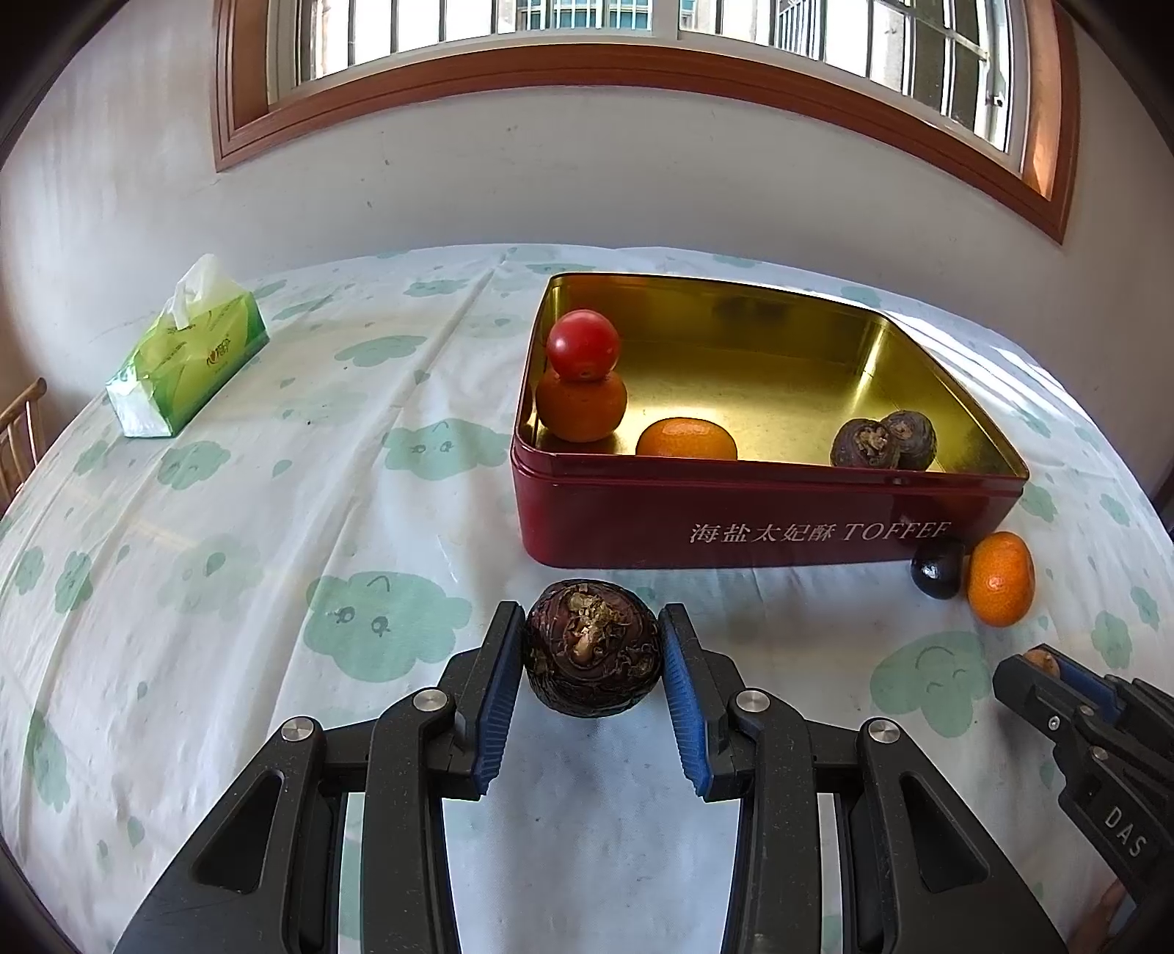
Q1. If this shot were displayed unmirrored, unlike a selfie preview, is the red tomato seen at x=580, y=343 on the right or left of the green tissue pack?
A1. right

Q2. Does reaching the dark wrinkled round fruit seen at x=593, y=657 with the camera take a longer move than reaching the green tissue pack?
A2. no

Q3. Which side of the photo, bottom or top, should a crop start from so that the dark wrinkled round fruit seen at x=593, y=657 disappears before the green tissue pack?
A3. bottom

Q4. Of the two ends of the x-interval covering the green tissue pack and the dark wrinkled round fruit seen at x=593, y=657, which, right or left, is set by the green tissue pack?
A4. left

Q5. If this image were a map with north pointing up, which of the green tissue pack or the dark wrinkled round fruit seen at x=593, y=657 would lie further north?
A5. the green tissue pack

